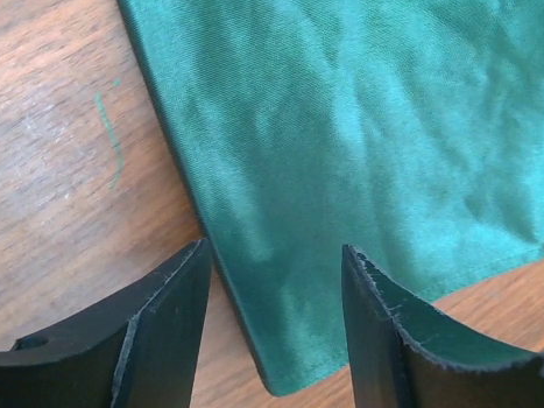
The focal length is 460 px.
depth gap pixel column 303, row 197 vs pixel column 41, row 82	28 millimetres.
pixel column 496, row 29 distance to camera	187 millimetres.
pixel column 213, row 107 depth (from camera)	169 millimetres.
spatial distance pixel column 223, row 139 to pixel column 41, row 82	65 millimetres.
